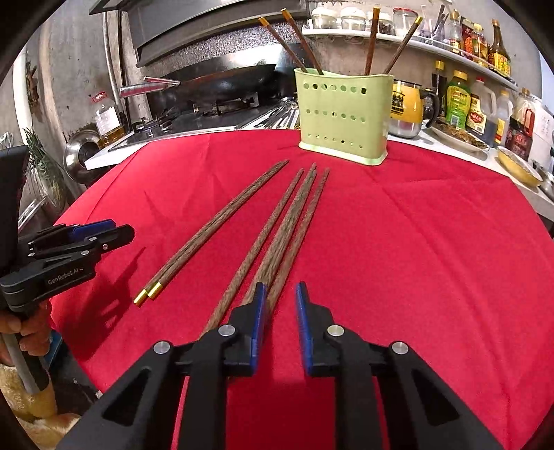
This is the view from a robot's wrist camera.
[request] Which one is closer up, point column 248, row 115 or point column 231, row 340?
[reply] point column 231, row 340
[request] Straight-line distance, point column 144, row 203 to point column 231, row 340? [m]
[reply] 0.273 m
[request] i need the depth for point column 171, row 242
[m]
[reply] 0.195 m
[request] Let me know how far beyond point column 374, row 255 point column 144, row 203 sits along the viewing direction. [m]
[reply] 0.098 m
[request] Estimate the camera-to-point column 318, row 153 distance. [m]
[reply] 0.309 m
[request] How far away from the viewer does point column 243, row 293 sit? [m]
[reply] 0.148 m
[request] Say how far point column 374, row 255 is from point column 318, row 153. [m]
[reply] 0.206 m
